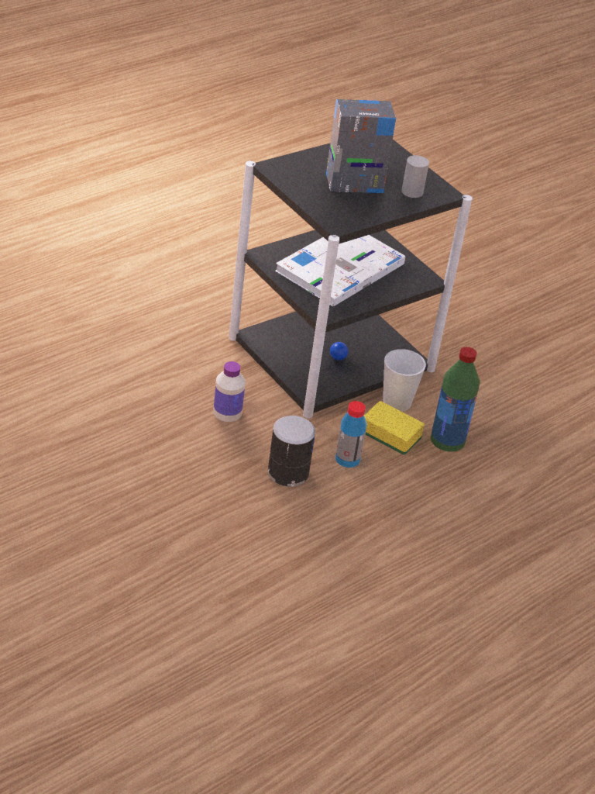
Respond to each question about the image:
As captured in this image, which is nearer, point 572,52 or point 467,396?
point 467,396

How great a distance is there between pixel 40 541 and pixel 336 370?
705mm

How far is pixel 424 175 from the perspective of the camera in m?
2.552

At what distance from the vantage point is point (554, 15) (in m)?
4.165

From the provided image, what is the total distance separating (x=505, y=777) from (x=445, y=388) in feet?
2.435

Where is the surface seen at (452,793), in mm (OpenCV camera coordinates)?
(226, 577, 2099)

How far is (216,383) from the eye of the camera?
2.633m

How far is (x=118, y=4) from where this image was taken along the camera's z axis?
392.2 cm

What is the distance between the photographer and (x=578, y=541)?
2.526 meters

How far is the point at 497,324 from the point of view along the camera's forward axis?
9.807ft

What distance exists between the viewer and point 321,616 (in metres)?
2.332

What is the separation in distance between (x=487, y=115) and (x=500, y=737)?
1936 millimetres

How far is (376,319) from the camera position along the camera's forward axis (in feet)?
9.611

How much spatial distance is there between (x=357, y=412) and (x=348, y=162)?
0.437 meters

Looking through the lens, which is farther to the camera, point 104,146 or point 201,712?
point 104,146

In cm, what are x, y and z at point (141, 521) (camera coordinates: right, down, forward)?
(-26.5, 21.1, 245.0)

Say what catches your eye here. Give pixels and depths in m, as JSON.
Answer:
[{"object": "box", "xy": [360, 146], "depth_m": 2.505}, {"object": "ball", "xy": [338, 350], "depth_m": 2.791}]

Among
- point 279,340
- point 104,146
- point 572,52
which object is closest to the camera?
point 279,340
